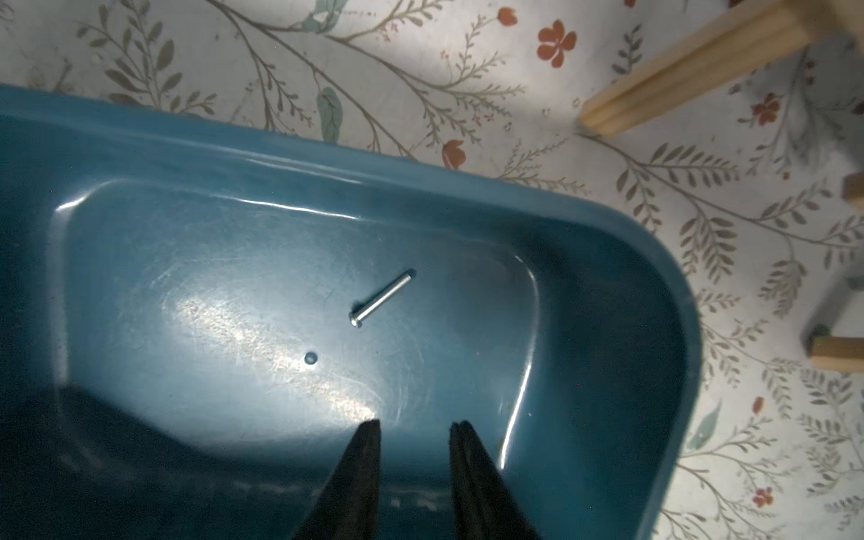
gap fingertips the screw at column 364, row 310 (mm): 63
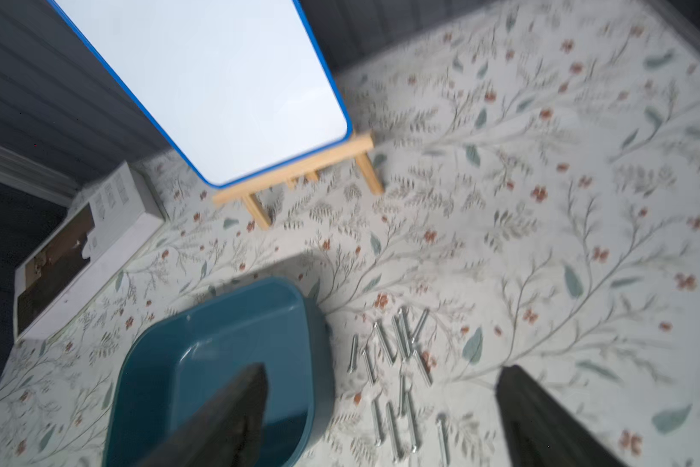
gap fingertips the easel at column 359, row 144 (mm): 256
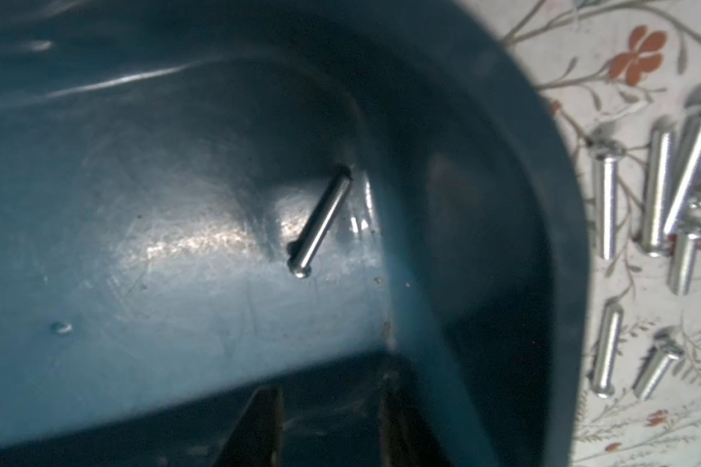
gap fingertips the screw at column 324, row 215 (mm): 49
